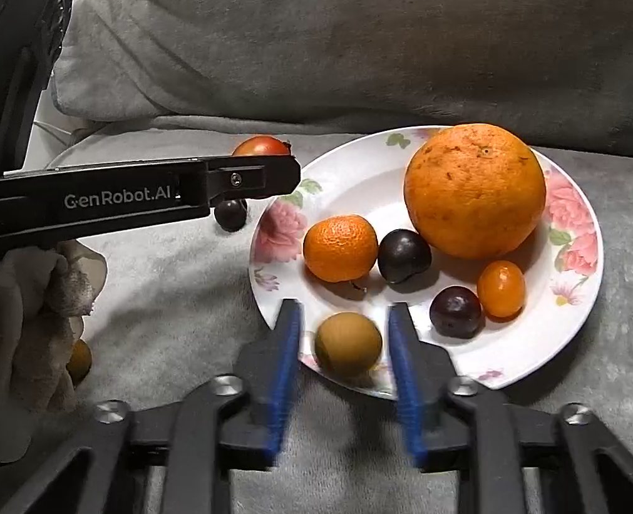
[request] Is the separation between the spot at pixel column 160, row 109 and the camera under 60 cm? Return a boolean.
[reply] True
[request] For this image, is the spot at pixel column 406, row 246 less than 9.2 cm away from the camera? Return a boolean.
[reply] False
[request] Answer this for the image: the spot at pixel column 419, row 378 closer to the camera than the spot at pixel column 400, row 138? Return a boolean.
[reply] True
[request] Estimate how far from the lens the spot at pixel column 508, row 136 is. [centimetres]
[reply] ~16.3 cm.
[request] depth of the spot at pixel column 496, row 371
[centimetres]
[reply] ~12.9 cm.
